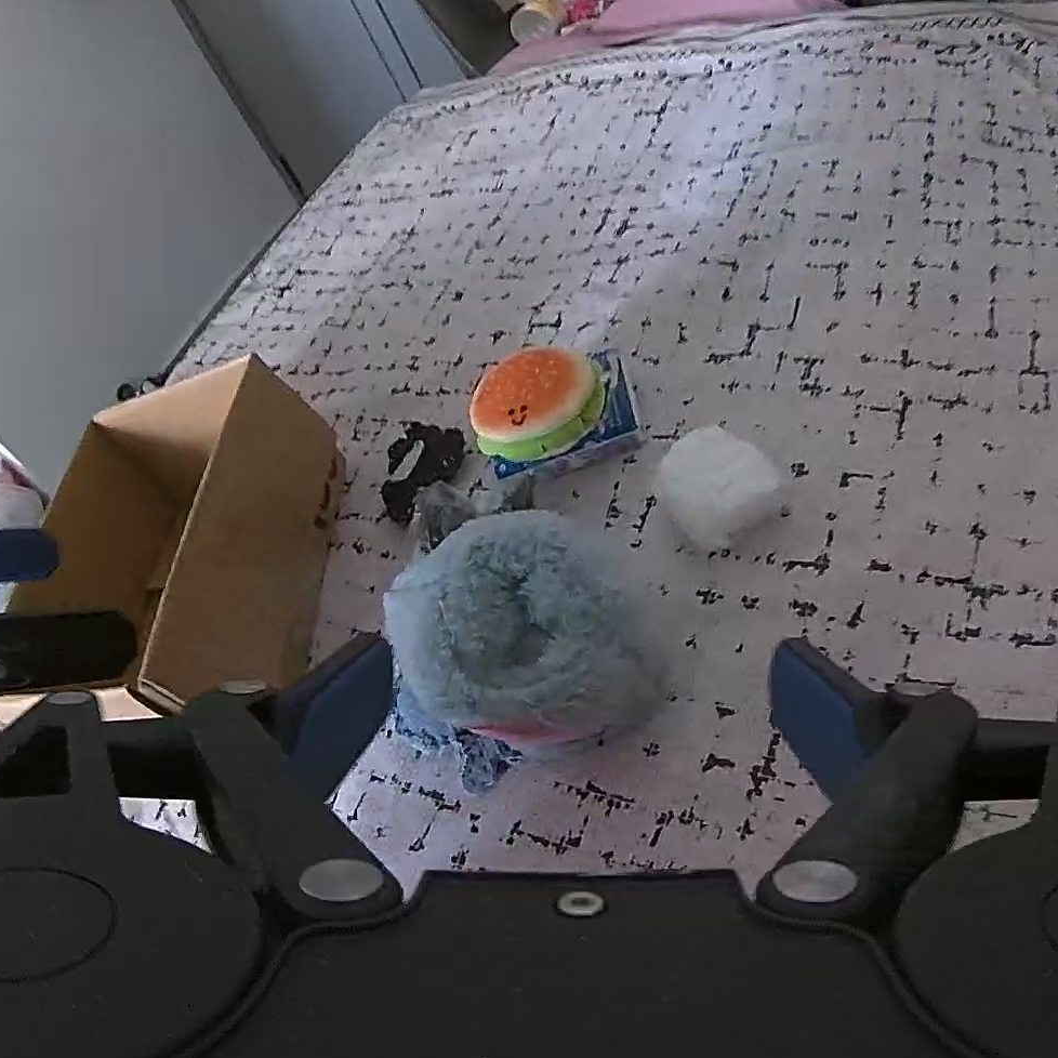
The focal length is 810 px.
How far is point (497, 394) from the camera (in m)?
0.359
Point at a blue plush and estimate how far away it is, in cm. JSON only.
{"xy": [517, 636], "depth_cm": 26.2}
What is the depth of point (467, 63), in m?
0.896
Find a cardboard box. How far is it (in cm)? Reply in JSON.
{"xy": [217, 470], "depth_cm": 35.6}
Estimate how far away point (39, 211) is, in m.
1.251
